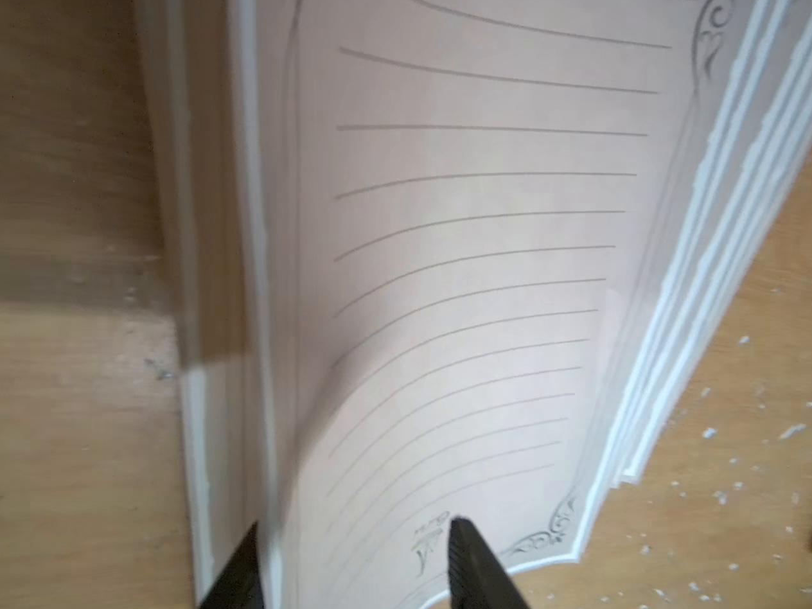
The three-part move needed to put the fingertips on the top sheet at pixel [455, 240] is 3.0 centimeters right, 4.4 centimeters up and 5.8 centimeters forward.
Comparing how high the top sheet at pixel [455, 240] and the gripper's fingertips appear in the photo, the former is higher.
